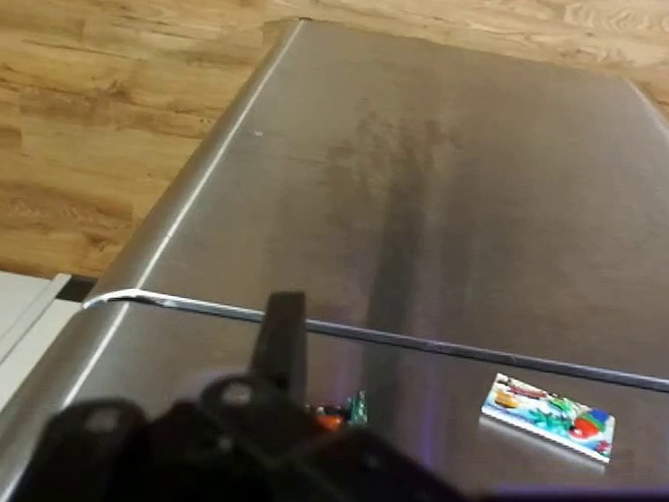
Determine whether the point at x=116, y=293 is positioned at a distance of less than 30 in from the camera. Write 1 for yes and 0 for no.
1
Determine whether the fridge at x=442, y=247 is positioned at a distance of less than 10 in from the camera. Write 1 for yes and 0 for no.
0
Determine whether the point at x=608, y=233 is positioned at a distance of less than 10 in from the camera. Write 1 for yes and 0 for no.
0
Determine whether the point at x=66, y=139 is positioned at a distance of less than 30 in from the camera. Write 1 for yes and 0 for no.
0
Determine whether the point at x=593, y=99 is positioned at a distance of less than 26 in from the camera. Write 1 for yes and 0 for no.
0
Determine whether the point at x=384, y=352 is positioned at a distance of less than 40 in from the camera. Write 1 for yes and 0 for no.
1
